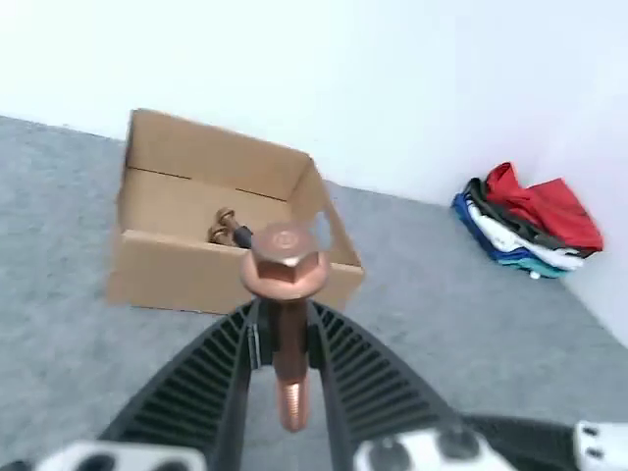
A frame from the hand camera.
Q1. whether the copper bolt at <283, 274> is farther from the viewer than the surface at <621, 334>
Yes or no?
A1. No.

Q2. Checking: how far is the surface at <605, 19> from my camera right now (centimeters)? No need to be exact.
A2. 60 cm.

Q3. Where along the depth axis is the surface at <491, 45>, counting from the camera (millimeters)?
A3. 566 mm.

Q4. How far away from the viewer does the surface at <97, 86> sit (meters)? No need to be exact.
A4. 0.44 m.

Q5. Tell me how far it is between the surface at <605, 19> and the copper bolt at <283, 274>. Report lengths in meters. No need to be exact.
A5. 0.70 m.

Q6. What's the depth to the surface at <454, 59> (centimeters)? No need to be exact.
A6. 56 cm.

